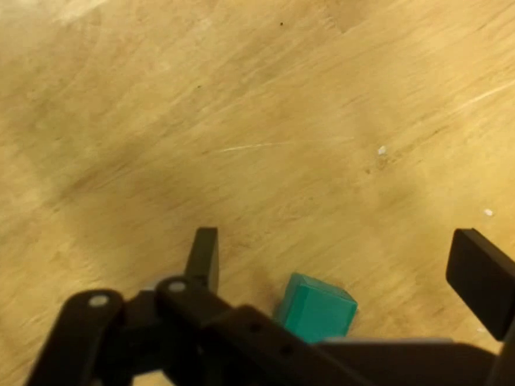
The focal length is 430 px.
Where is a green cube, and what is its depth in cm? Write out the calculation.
Location: (315, 313)
Endpoints: (283, 298), (350, 325)
Size in the image = √((350 - 283)² + (325 - 298)²) = 72 px
True size ≈ 3.8 cm
Distance from the camera = focal length × true size / size in the image = 430 × 3.8 / 72 = 22.7 cm
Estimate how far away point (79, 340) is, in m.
0.092
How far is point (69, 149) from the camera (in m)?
0.239
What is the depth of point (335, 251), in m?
0.257
